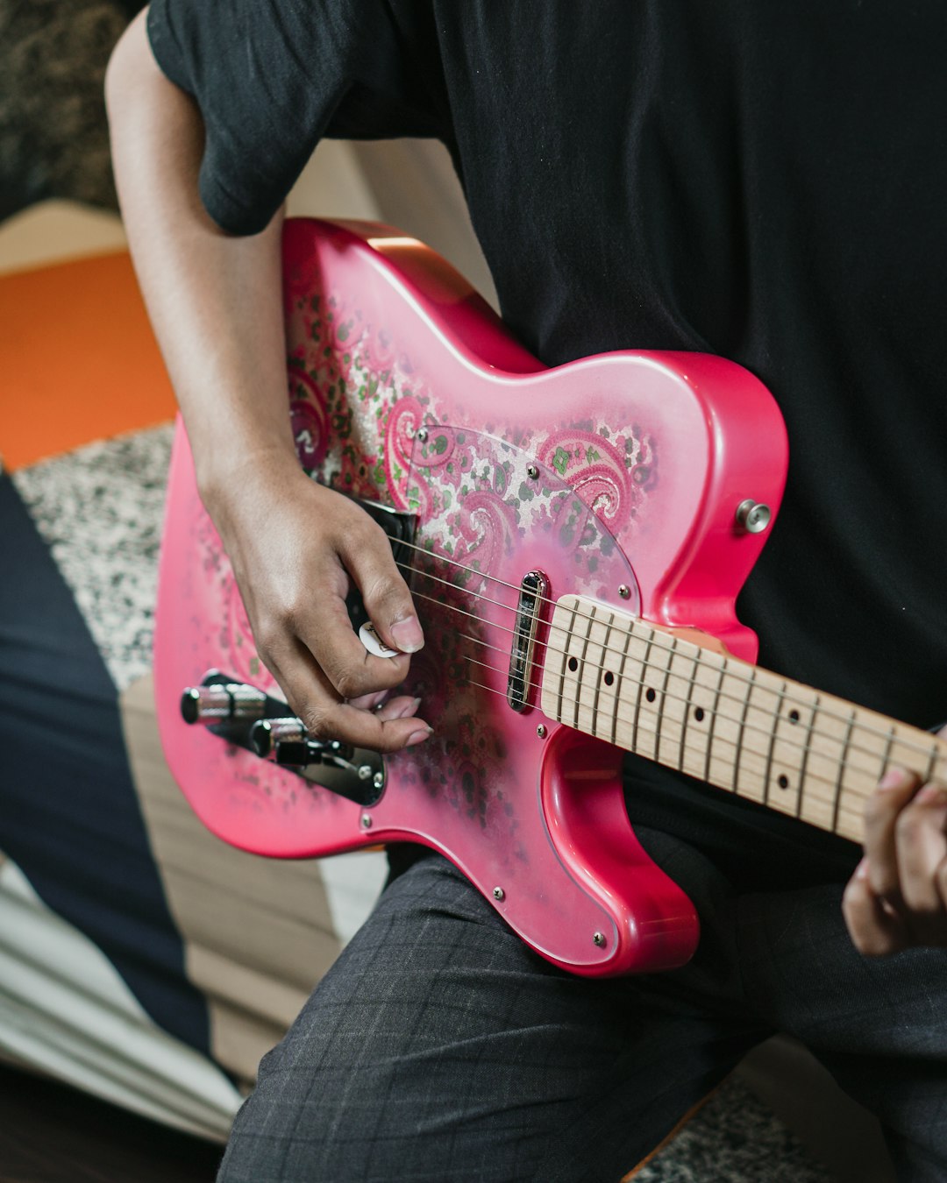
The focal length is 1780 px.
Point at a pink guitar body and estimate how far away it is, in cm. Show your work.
Location: (480, 527)
Edge pixels: (428, 250), (534, 948)
Span in the image = sqrt((534 - 428)**2 + (948 - 250)**2) = 706 px
True span ~ 34.2 cm
Depth = focal length * true span / span in the image = 1780 * 34.2 / 706 = 86.2 cm
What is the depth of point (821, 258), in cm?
79.5
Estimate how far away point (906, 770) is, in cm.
67.8
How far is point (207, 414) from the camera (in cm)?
95.7
